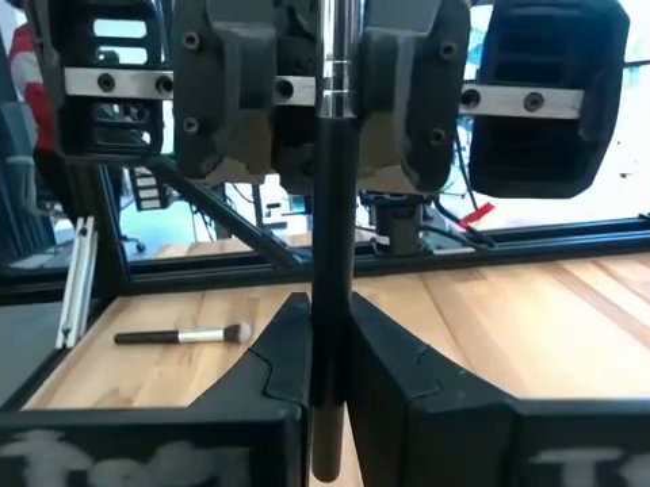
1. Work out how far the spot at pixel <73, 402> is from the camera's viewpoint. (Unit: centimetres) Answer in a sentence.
In camera coordinates, the spot at pixel <73, 402> has a depth of 34.8cm.
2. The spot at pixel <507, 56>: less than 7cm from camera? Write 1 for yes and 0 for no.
0
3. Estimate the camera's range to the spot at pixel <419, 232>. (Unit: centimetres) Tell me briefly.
The scene depth at the spot at pixel <419, 232> is 54.2cm.
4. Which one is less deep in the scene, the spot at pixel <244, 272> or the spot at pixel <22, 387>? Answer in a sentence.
Of the spot at pixel <244, 272> and the spot at pixel <22, 387>, the one in front from the camera's view is the spot at pixel <22, 387>.
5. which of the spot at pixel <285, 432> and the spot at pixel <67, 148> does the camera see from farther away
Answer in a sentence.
Between the spot at pixel <67, 148> and the spot at pixel <285, 432>, the one that lies farther from the camera is the spot at pixel <67, 148>.
